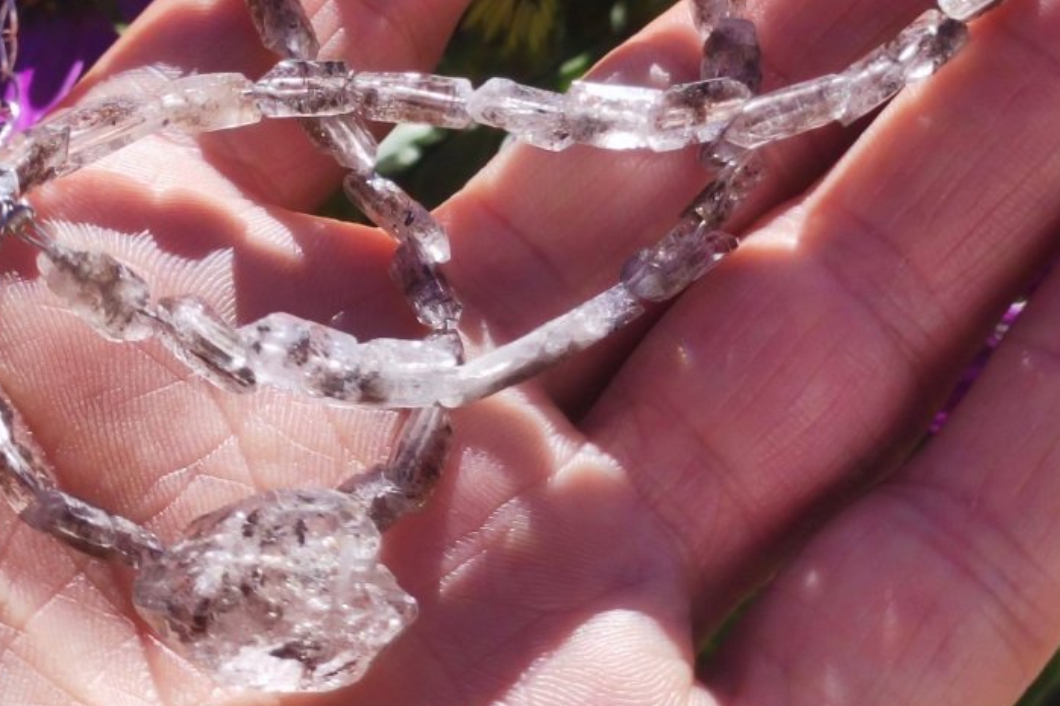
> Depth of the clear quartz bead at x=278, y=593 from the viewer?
Roughly 24.0 cm
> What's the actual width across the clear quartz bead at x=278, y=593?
Roughly 2.3 cm
